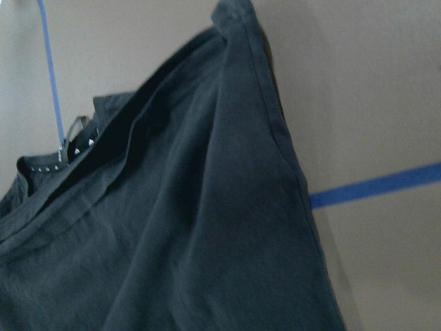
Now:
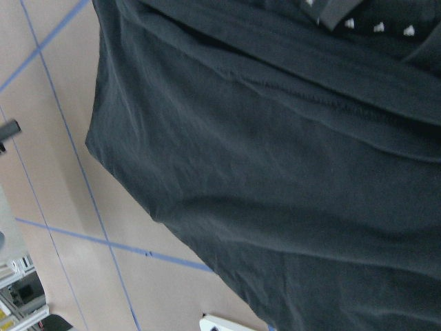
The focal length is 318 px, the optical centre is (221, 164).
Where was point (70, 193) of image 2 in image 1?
out of view
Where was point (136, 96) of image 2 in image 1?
out of view
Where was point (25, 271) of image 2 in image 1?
out of view
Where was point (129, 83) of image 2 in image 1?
out of view
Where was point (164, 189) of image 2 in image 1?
out of view
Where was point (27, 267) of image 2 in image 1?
out of view
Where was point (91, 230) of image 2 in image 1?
out of view
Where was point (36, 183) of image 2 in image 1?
out of view
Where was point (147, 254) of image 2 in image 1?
out of view
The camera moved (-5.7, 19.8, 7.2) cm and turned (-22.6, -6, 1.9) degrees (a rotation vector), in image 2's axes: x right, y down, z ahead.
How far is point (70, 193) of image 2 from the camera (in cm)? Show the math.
Same point in image 1: out of view, so can't triangulate
Depth ≈ 73.0 cm
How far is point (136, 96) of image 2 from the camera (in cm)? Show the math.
Same point in image 1: out of view, so can't triangulate
Depth ≈ 41.7 cm
